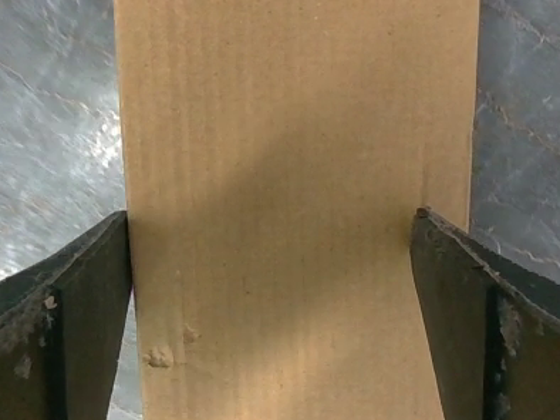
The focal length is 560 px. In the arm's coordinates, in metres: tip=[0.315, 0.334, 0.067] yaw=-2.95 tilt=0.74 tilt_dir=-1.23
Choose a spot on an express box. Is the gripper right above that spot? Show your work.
Express box: pixel (292, 143)
Going straight down, the gripper lands at: (273, 225)
Offset right in the picture ≈ 0.006 m
Offset up in the picture ≈ 0.023 m
Picture right, in the arm's axes = (cos(yaw), sin(yaw)) = (cos(-2.95), sin(-2.95)) = (-0.982, -0.190)
Picture up, in the arm's axes = (-sin(yaw), cos(yaw)) = (0.190, -0.982)
Move = offset right · picture right + offset up · picture up = 0.006 · (-0.982, -0.190) + 0.023 · (0.190, -0.982) = (-0.002, -0.024) m
Target = tip + move = (0.315, 0.334) + (-0.002, -0.024) = (0.313, 0.310) m
Distance to move = √((-0.002)² + (-0.024)²) = 0.024 m
Lined up (within 0.02 m)? 0.024 ≥ 0.02, so no
